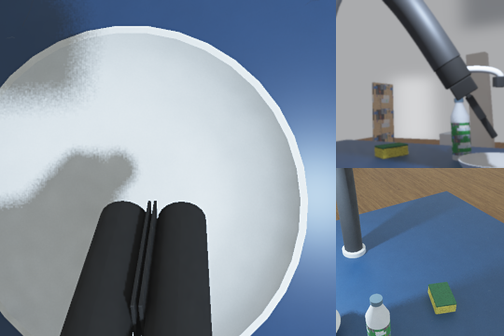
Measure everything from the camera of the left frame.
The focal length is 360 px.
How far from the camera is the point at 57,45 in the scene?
162 mm

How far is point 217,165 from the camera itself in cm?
18.7

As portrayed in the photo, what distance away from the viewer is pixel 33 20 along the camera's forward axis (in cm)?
20.3

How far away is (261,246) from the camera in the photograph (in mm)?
169

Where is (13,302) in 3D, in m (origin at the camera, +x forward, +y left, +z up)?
(0.174, 0.072, -0.063)

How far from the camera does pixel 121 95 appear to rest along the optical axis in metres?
0.187

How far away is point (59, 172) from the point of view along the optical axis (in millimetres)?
197

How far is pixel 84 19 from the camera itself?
199mm

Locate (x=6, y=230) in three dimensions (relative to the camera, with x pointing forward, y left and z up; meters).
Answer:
(0.185, 0.080, -0.031)

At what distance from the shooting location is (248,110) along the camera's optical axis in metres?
0.163

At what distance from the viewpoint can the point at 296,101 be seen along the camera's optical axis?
0.184 metres

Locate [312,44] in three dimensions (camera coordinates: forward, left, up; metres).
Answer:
(0.182, -0.074, 0.063)

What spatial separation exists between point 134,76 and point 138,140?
0.034 m
